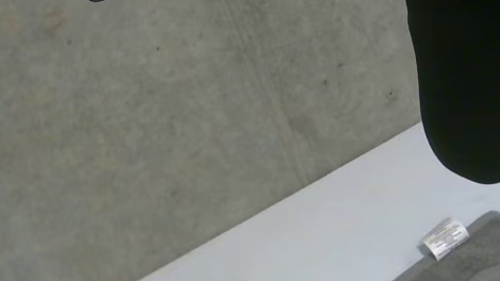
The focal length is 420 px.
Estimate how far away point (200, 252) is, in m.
0.656
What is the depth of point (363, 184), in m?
0.654
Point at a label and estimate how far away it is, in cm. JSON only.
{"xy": [445, 236], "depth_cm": 45.4}
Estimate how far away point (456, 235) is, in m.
0.451
